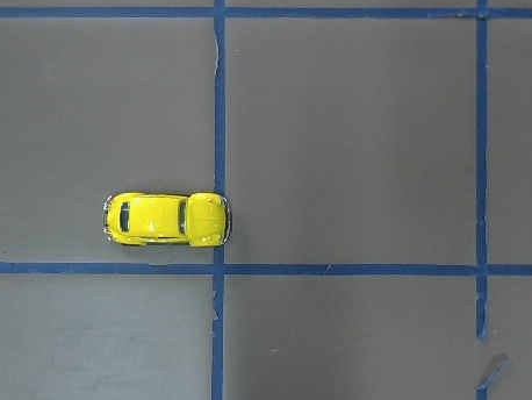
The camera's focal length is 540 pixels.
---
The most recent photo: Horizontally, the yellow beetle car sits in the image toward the left.
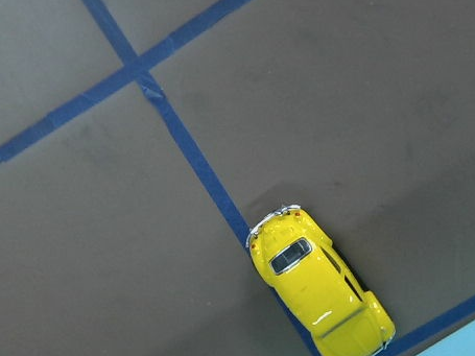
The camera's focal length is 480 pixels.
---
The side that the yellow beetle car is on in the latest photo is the right.
